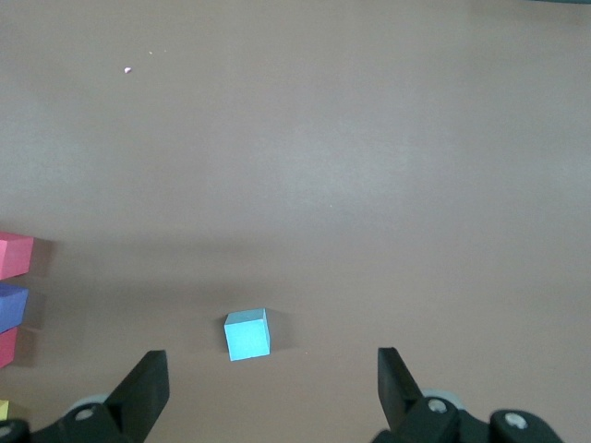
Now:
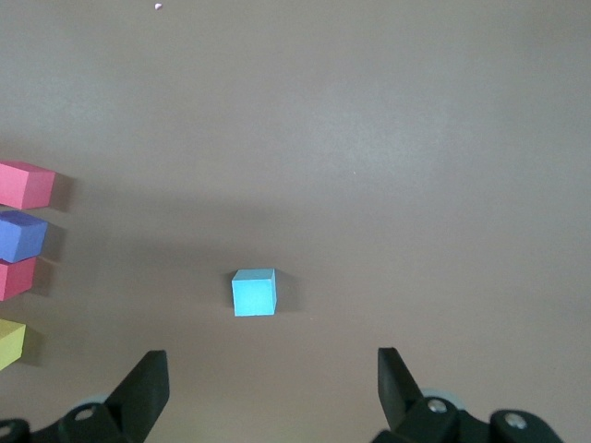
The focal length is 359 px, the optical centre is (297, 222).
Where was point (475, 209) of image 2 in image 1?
[447, 227]
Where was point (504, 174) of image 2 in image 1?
[469, 192]
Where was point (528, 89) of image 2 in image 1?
[478, 113]
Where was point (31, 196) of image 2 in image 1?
[11, 264]
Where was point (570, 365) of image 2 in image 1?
[558, 365]
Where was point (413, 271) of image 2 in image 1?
[398, 293]
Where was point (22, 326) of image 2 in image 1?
[5, 402]
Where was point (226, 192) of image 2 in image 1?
[209, 238]
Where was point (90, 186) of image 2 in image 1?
[71, 248]
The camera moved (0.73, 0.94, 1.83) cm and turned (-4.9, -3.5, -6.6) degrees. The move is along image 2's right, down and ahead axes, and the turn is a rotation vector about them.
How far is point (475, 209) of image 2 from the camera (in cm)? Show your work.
Match in image 1: (447, 227)
Lens distortion: small
With the camera's turn undone = (447, 227) rotated by (4.9, 3.5, 6.6) degrees = (474, 215)
Shift in y = 215 - 209 = 6 px, too small to triangulate
Estimated depth ~ 58.0 cm
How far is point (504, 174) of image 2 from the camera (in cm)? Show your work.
Match in image 1: (469, 192)
Lens distortion: small
With the camera's turn undone = (469, 192) rotated by (4.9, 3.5, 6.6) degrees = (503, 182)
Shift in y = 182 - 174 = 8 px, too small to triangulate
Estimated depth ~ 57.1 cm
